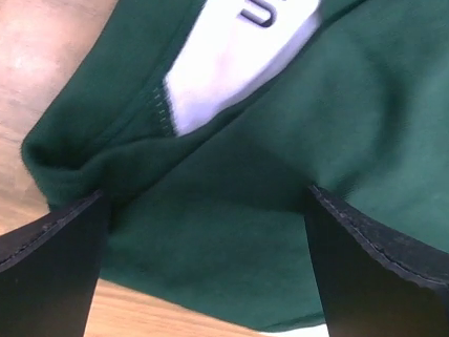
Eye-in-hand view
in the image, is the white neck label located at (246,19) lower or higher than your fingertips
higher
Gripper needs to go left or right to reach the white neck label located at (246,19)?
right
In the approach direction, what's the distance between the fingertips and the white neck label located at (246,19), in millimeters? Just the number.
29
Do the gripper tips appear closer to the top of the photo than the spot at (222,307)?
yes
